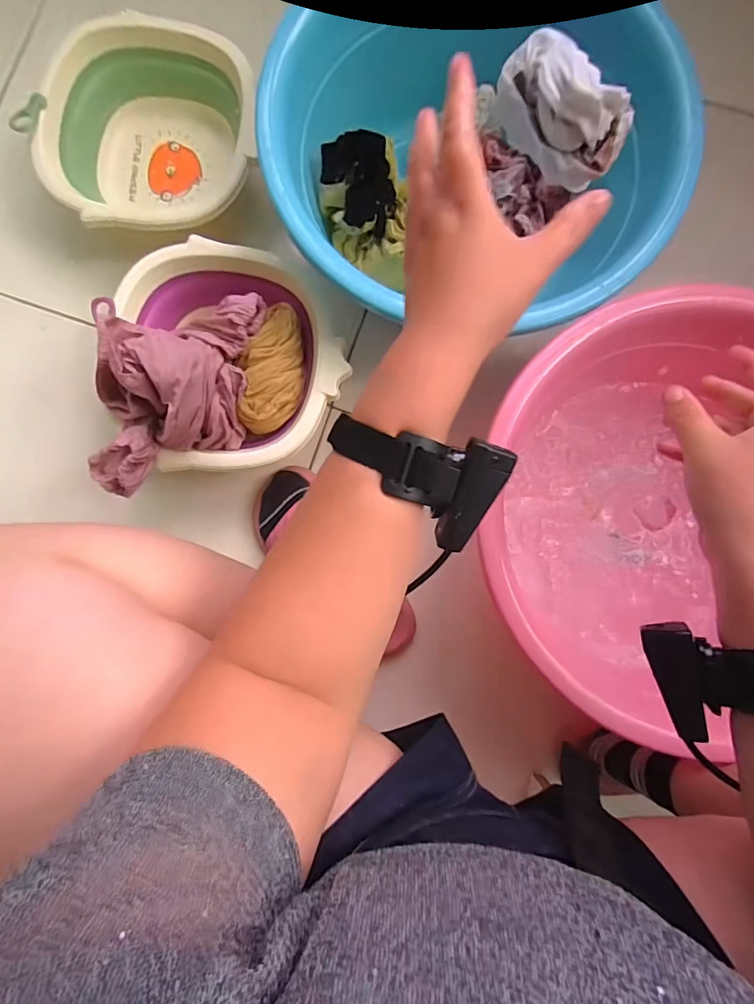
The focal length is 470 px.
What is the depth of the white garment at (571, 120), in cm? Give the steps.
Edge pixels: (506, 60), (612, 166)
Actual size ≈ 12.4 cm
Size in pixels = √((612 - 506)² + (166 - 60)²) = 150 px
Distance from the camera = focal length × actual size / size in pixels = 470 × 12.4 / 150 = 38.9 cm
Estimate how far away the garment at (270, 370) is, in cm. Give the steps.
Edge pixels: (274, 305), (270, 434)
Actual size ≈ 15.2 cm
Size in pixels = √((274 - 270)² + (434 - 305)²) = 129 px
Distance from the camera = focal length × actual size / size in pixels = 470 × 15.2 / 129 = 55.4 cm
